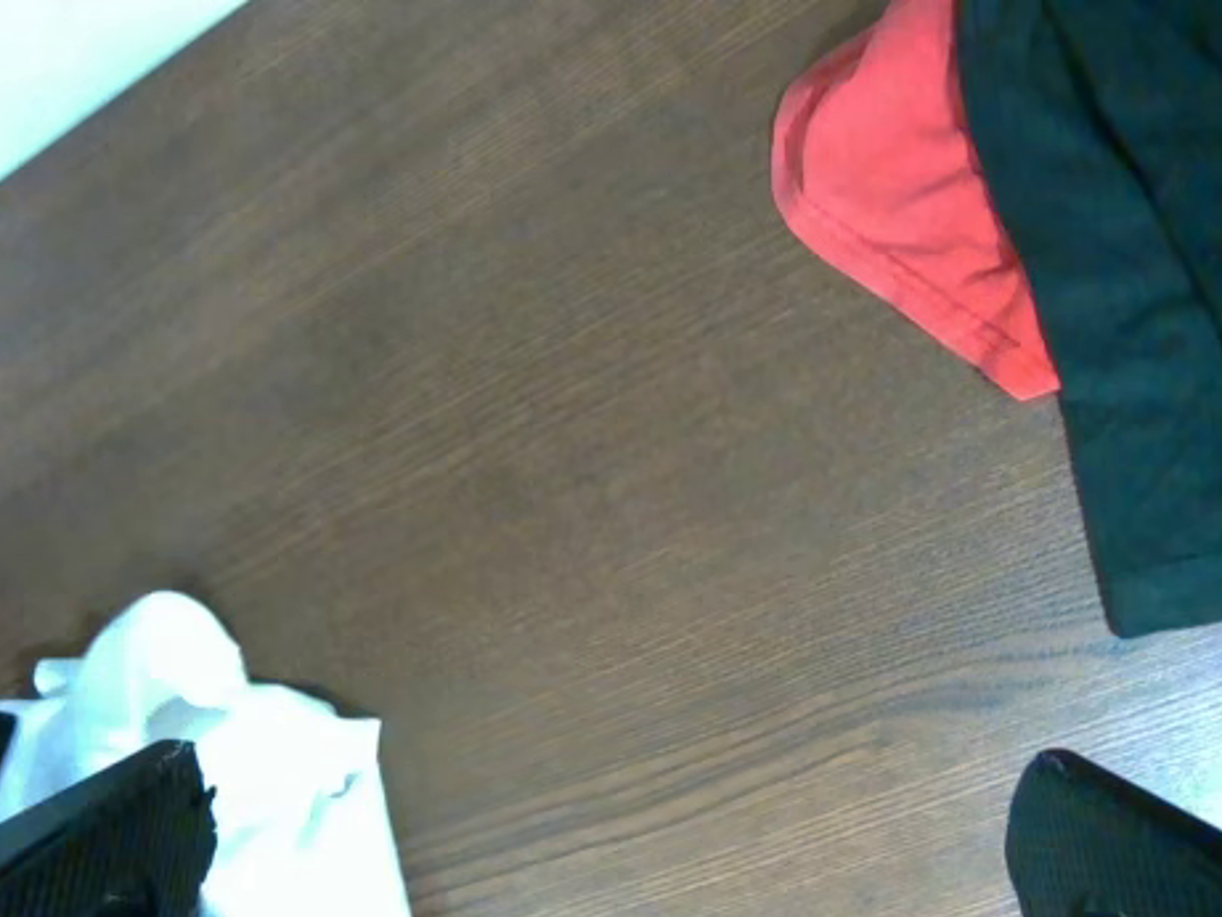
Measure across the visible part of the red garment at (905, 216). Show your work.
Physical size ≈ 6.8 cm
Edge pixels: (807, 243), (986, 194)
Size in the image = √((986 - 807)² + (243 - 194)²) = 186 px
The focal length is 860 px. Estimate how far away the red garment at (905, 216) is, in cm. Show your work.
Depth = focal length · physical size / size in the image = 860 · 6.8 / 186 = 31.4 cm
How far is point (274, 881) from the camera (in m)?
0.378
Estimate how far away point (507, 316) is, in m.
0.375
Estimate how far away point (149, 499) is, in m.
0.423
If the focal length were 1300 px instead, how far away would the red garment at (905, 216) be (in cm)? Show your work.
Depth = focal length · physical size / size in the image = 1300 · 6.8 / 186 = 47.5 cm
